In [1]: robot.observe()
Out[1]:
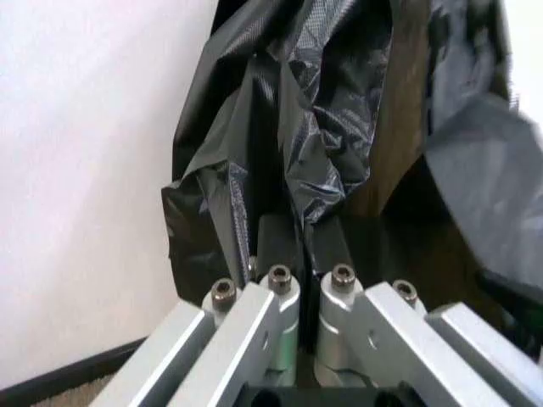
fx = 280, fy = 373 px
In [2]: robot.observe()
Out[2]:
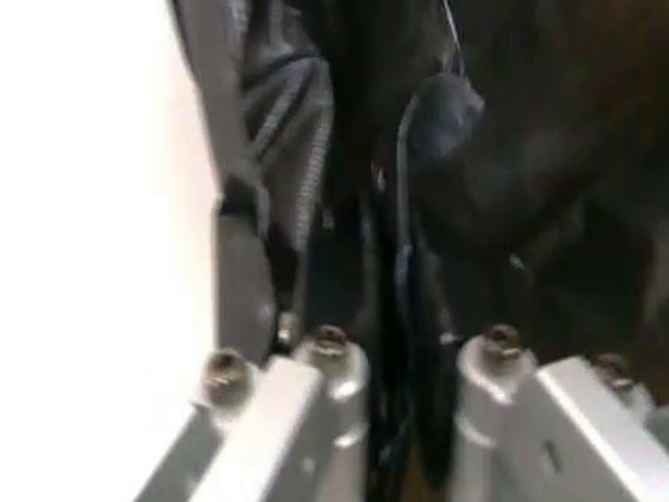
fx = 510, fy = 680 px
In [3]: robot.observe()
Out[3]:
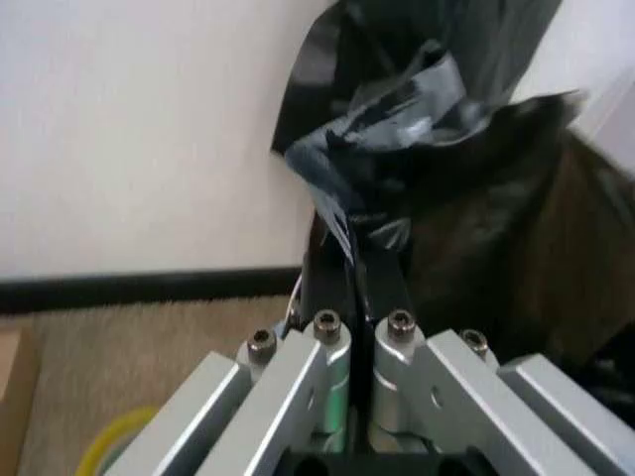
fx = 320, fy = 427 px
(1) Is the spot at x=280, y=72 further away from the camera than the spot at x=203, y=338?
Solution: Nope
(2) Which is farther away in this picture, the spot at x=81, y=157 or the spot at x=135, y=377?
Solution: spot at x=135, y=377
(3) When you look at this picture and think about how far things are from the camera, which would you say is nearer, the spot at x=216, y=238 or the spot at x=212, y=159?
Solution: spot at x=212, y=159
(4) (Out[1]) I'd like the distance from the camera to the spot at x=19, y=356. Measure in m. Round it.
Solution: 0.31
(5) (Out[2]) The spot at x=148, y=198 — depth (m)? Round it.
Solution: 0.20
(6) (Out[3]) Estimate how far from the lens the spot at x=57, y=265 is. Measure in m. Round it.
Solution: 0.37
